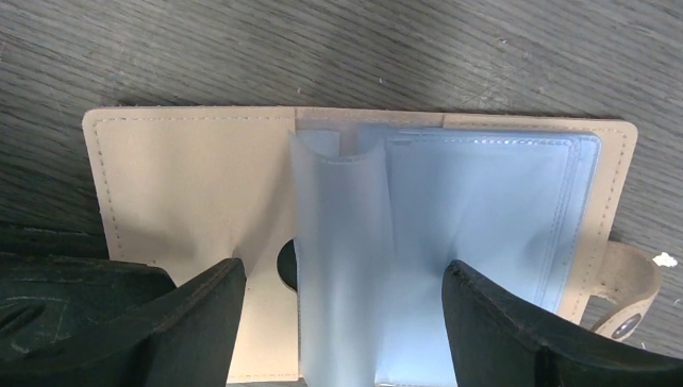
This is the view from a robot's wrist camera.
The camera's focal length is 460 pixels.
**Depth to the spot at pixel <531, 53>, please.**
Approximately 13.0 cm

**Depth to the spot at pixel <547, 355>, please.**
Approximately 7.1 cm

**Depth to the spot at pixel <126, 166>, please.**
Approximately 13.9 cm

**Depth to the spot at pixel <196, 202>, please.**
Approximately 14.3 cm

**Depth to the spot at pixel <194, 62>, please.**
Approximately 13.1 cm

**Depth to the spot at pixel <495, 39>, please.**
Approximately 12.9 cm

